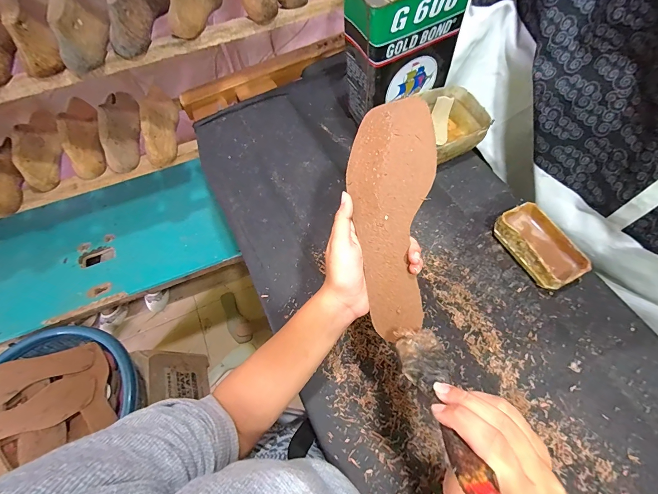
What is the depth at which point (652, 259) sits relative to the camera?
55.0cm

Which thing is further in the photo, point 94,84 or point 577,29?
point 94,84

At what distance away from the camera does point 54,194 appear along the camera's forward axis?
0.647 metres

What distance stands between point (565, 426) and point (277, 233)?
48.8 centimetres

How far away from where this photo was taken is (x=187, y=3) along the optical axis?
18.42 inches

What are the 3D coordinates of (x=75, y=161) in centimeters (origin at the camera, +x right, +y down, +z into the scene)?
(-49.5, -16.7, 61.1)

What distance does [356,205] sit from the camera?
1.031 feet

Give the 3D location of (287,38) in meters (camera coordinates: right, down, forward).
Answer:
(-0.139, -0.692, 1.040)

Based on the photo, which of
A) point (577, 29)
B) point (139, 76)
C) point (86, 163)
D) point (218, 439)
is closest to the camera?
point (218, 439)

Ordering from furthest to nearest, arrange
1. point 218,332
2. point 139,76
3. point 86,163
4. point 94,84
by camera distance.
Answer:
1. point 218,332
2. point 139,76
3. point 94,84
4. point 86,163

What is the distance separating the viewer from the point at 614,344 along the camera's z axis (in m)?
0.425

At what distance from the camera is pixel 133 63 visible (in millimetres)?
500

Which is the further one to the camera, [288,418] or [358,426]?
[288,418]

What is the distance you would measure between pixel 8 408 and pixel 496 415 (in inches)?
38.38

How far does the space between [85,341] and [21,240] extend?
0.428m

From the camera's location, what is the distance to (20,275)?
0.827 metres

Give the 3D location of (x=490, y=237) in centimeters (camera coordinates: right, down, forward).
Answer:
(26.2, -1.6, 50.8)

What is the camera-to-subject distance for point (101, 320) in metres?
1.126

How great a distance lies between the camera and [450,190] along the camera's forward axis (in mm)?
552

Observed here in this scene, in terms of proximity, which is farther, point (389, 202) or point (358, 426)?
point (358, 426)

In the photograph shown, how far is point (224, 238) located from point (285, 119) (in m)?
0.369

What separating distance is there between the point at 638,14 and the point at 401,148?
44.2 centimetres

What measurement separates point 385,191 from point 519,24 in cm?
62.2
